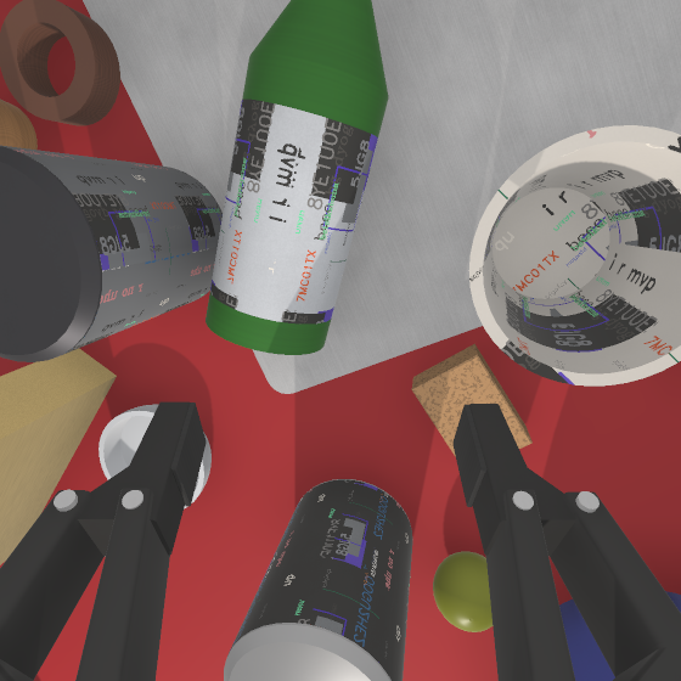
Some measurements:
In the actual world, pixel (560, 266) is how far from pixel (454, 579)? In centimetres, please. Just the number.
17.1

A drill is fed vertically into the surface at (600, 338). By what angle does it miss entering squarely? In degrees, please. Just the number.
82

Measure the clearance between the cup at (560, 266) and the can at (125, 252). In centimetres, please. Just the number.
11.9

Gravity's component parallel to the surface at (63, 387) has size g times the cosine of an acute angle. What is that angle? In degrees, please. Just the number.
0

